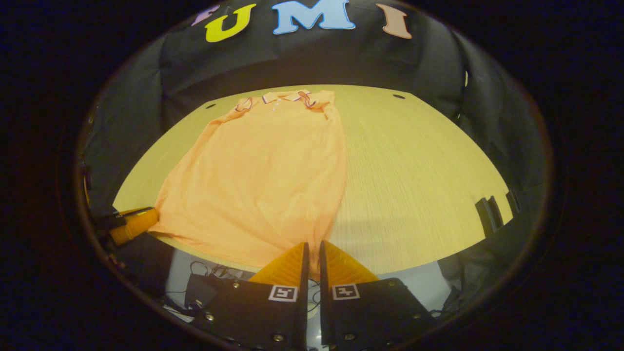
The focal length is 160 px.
### Determine the additional camera distance of the tabletop seen at column 419, row 175 over the spot at column 263, row 257. No need to be exact. Answer in a sentence.
The tabletop seen at column 419, row 175 sits deeper in the scene than the spot at column 263, row 257, by 6 centimetres.

### Compute the norm of the vector from the spot at column 268, row 128 to the tabletop seen at column 419, row 175. No need to be exact. Answer in a sentence.
The tabletop seen at column 419, row 175 lies at a distance from the spot at column 268, row 128 of about 31 centimetres.

### What distance separates the spot at column 325, row 140 from the spot at column 263, row 257? No need to be exact. Answer in a sentence.
Taking depth into account, the spot at column 325, row 140 and the spot at column 263, row 257 are 23 centimetres apart.

### Where along the depth axis is the spot at column 263, row 178, counting from the camera? No need to be exact. Answer in a sentence.
The spot at column 263, row 178 has a depth from the camera of 22 centimetres.

